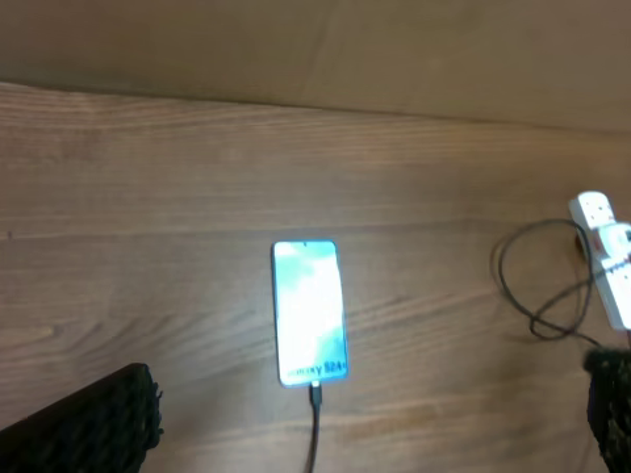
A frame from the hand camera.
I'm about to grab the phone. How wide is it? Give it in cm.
That'd be about 7.7 cm.
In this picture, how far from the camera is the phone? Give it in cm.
49.0 cm from the camera.
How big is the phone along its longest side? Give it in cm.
Roughly 15.7 cm at its longest.
